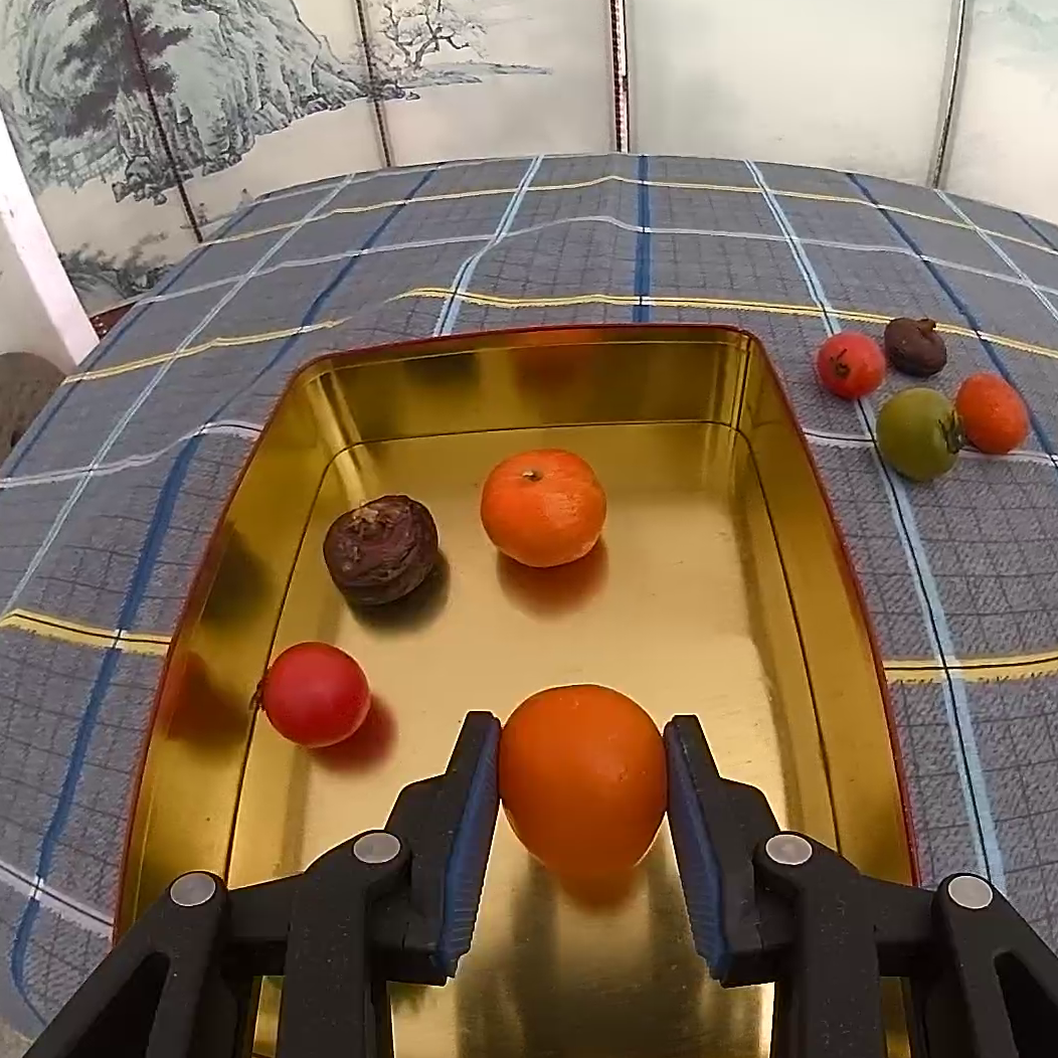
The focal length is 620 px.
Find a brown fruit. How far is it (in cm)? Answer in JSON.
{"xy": [382, 548], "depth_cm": 19.2}
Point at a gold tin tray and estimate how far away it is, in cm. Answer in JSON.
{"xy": [583, 1025], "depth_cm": 12.7}
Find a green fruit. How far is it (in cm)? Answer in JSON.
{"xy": [918, 430], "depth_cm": 20.8}
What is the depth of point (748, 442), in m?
0.23
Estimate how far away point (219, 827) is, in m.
0.15
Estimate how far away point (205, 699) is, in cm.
15.2
